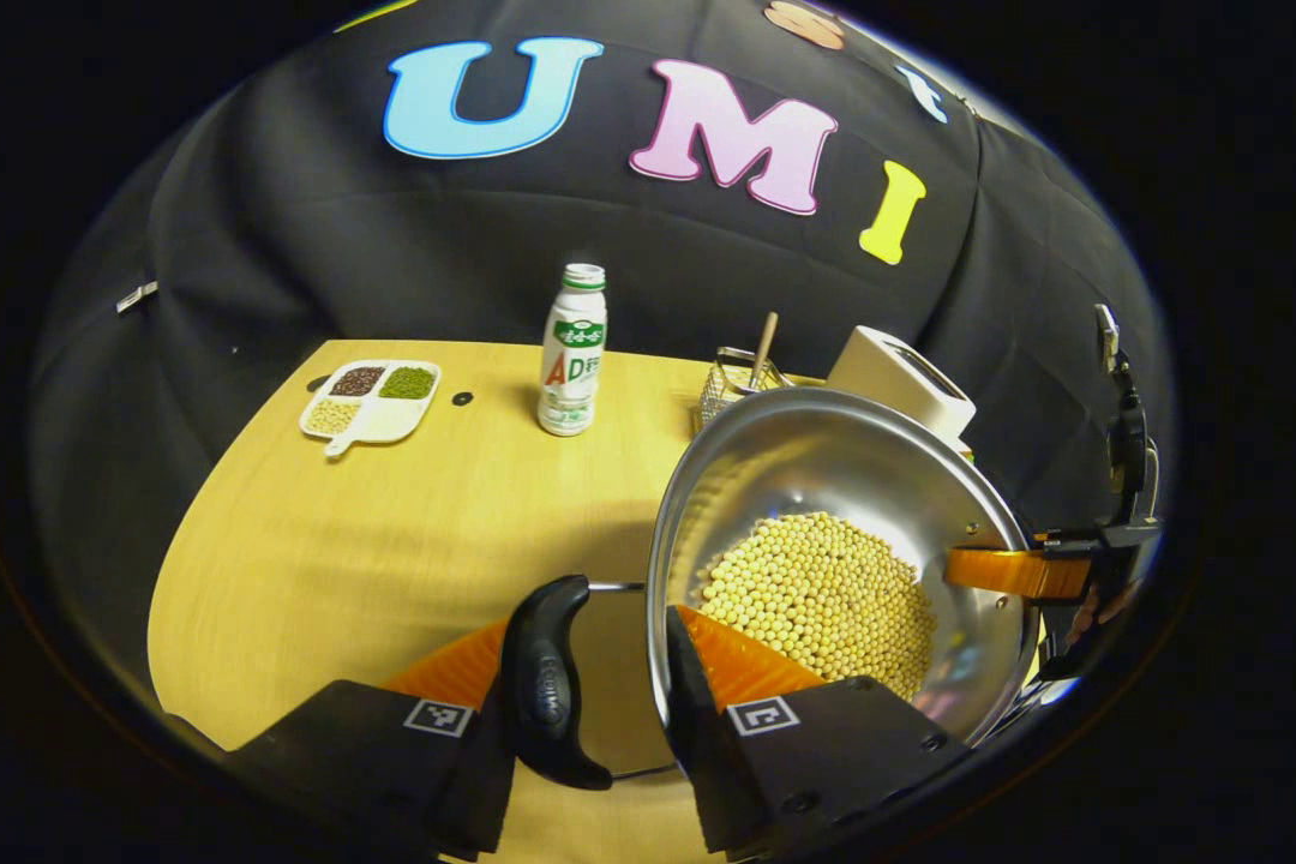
> Please tell me whether the wooden table @ (372, 540) or the white bottle @ (574, 347) is farther from the camera.
the white bottle
> Quick check: the white bottle @ (574, 347) wider than 1 inch? (Y/N)
Y
> In the actual world, the wooden table @ (372, 540) is how far from the steel pot @ (793, 468)?
13.5 inches
> Depth of the steel pot @ (793, 468) from the viewer?
8.8 inches
